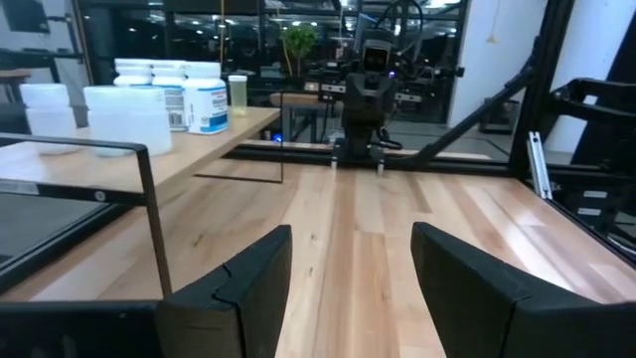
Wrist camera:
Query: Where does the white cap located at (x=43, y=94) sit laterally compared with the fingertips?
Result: left by 0.254 m
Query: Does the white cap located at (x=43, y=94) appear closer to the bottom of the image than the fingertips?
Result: no
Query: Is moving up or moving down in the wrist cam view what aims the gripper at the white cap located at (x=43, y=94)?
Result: up
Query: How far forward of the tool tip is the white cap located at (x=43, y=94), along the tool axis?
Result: 0.190 m
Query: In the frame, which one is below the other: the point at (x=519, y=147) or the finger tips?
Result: the finger tips
